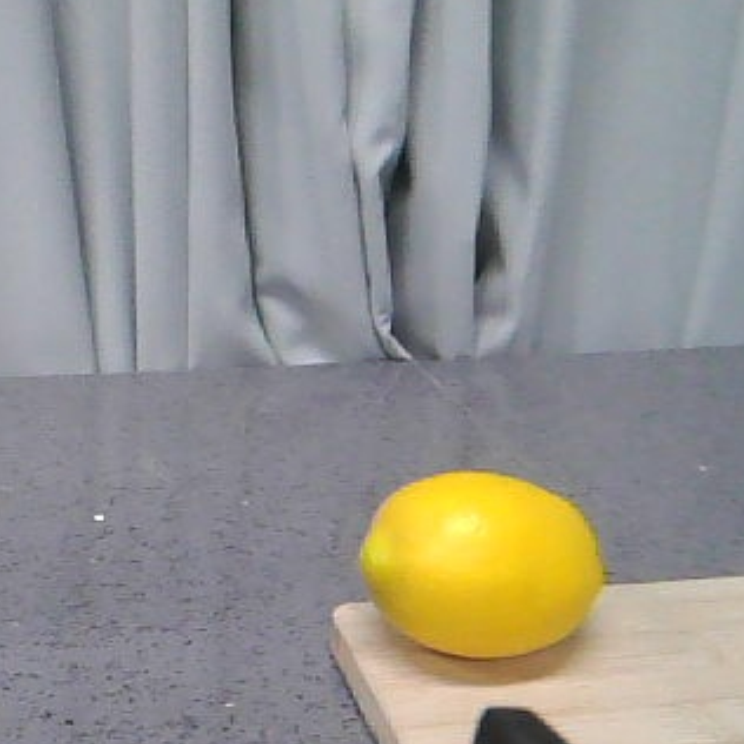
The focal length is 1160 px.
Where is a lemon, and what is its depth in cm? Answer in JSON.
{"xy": [481, 563], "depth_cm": 37.4}
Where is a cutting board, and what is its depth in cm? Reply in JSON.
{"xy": [707, 688], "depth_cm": 40.0}
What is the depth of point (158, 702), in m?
0.416
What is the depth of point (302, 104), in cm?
67.4
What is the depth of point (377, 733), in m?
0.389
